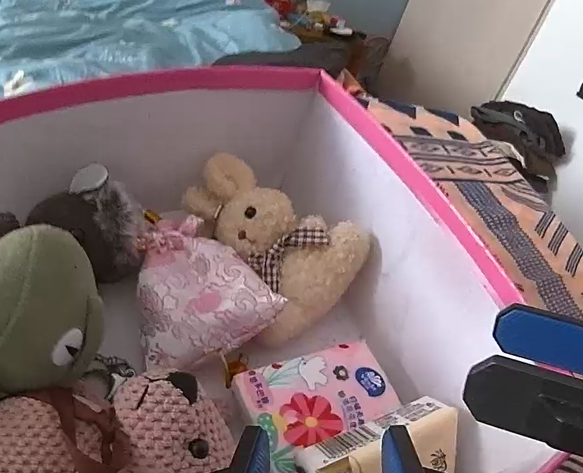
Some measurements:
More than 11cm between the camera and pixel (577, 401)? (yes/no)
no
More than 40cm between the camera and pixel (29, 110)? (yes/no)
no
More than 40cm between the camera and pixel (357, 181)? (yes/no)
no
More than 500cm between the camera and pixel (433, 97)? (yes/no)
no
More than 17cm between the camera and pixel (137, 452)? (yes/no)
no
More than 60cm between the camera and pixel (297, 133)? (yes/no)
no
